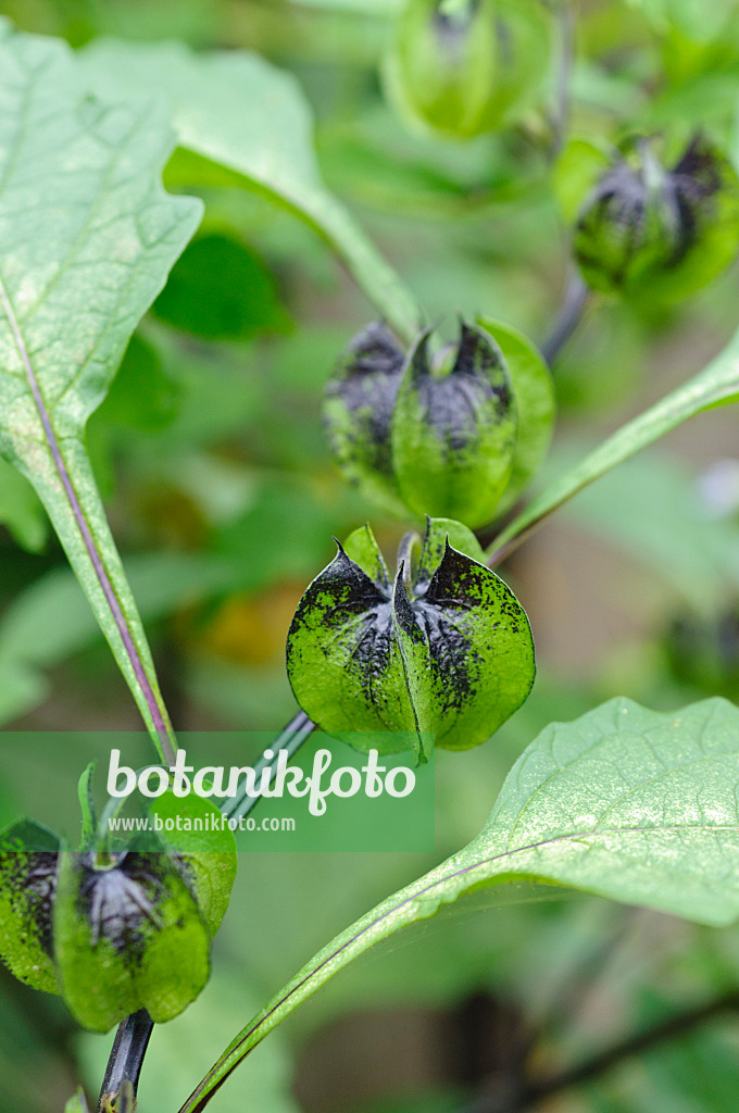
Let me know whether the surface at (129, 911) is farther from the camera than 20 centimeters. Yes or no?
no
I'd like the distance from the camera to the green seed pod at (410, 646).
about 16.2 centimeters
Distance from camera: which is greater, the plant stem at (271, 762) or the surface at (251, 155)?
the surface at (251, 155)
